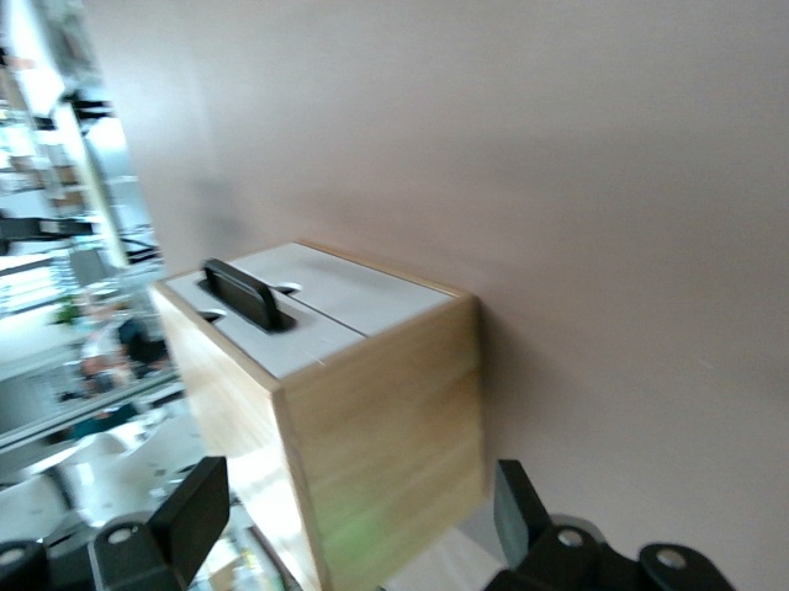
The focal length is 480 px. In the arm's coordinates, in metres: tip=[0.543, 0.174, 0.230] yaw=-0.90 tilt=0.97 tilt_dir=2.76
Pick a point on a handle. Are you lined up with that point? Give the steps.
Handle: at (248, 293)
Spot straight below the gripper: (669, 275)
Error right in the image: about -0.275 m
Error up in the image: about -0.076 m
Image right, in the arm's axes = (cos(yaw), sin(yaw)) = (cos(-0.90), sin(-0.90)) = (0.622, -0.783)
Image up, in the arm's axes = (-sin(yaw), cos(yaw)) = (0.783, 0.622)
Move = error right * image right + error up * image up = -0.275 * (0.622, -0.783) + (-0.076) * (0.783, 0.622) = (-0.231, 0.168) m
Goal = tip + move = (0.543, 0.174) + (-0.231, 0.168) = (0.312, 0.342) m
Length of the move = sqrt((-0.231)^2 + 0.168^2) = 0.286 m
Lined up (within 0.02 m)? 0.286 >= 0.02, so no
